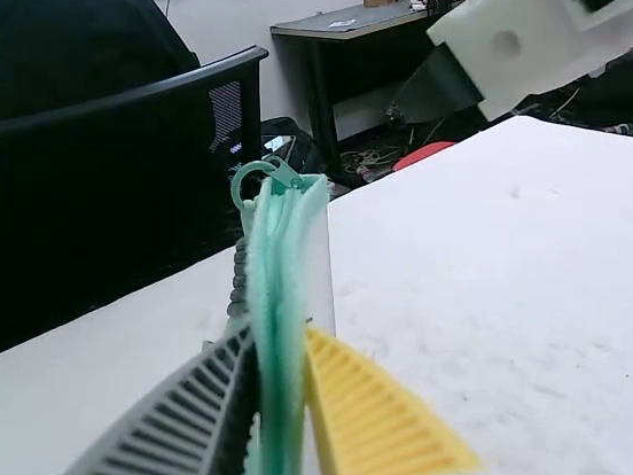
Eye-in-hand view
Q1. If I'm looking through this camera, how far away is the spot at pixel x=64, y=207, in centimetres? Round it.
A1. 72

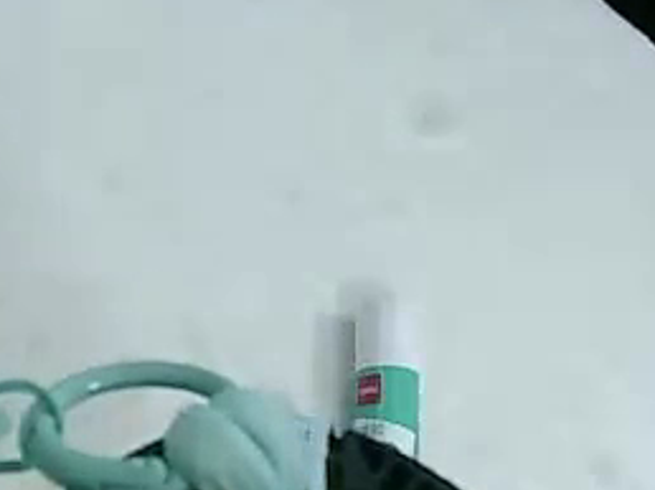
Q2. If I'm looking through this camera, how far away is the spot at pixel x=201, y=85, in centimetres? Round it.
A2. 39

